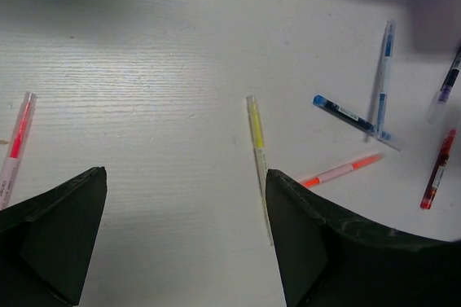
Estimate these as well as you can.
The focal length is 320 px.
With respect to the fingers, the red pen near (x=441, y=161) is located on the right.
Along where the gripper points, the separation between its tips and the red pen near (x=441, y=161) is 159 mm.
